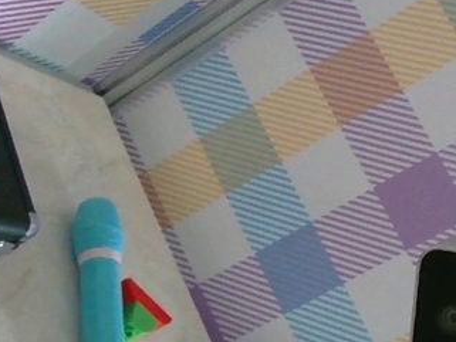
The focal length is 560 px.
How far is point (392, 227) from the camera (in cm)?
68.3
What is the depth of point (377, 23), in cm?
69.3
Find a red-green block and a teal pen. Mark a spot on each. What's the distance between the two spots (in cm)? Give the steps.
Red-green block: pixel (144, 312), depth ~ 51.6 cm
Teal pen: pixel (101, 324), depth ~ 46.3 cm
Offset across the image ~ 2.0 cm
Depth offset = 51.6 - 46.3 = 5.3 cm
Straight-line distance = sqrt(offset across the image**2 + depth offset**2) = sqrt(2.0**2 + 5.3**2) = 5.7 cm
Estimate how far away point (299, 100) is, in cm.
71.9
